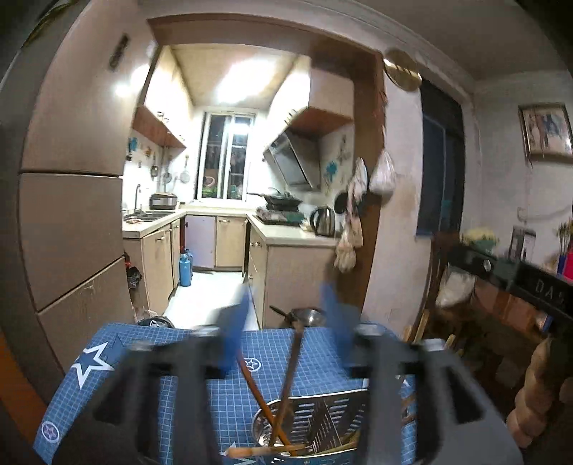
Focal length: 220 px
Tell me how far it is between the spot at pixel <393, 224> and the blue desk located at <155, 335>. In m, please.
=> 1.28 m
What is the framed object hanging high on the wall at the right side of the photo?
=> It is a framed picture.
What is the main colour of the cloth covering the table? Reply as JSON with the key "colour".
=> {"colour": "blue"}
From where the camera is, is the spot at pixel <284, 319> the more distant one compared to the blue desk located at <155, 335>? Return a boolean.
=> true
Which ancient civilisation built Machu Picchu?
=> The Inca.
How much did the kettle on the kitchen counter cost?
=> Can't tell from the photo.
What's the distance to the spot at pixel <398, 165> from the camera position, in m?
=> 1.16 m
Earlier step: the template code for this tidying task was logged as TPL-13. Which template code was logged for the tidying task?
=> The template code logged was TPL-13.
